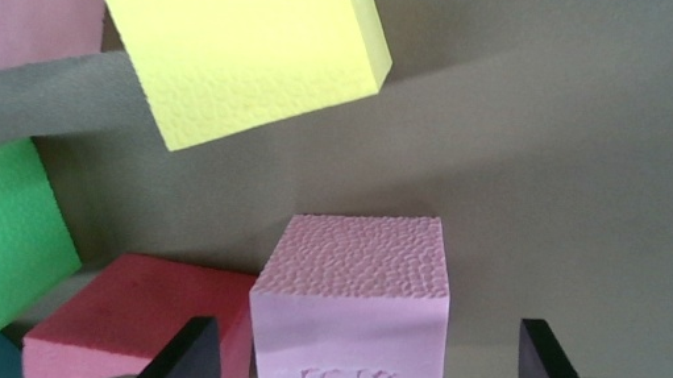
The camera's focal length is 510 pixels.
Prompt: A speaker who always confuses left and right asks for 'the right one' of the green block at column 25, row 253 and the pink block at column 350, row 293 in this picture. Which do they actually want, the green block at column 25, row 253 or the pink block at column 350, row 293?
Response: the green block

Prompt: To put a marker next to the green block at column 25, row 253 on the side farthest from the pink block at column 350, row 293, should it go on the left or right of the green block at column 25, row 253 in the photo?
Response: left

